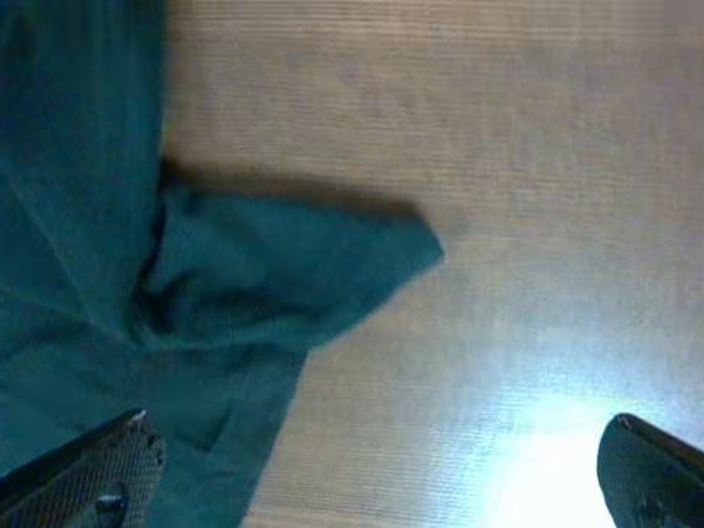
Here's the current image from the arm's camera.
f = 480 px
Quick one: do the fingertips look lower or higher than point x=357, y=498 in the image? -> Higher
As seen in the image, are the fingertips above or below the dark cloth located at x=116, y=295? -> Below
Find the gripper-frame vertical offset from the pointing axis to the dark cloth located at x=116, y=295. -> 4 centimeters down
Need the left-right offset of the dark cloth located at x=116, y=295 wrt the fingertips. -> 12 centimeters left
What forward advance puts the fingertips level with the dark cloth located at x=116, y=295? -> Around 12 centimeters
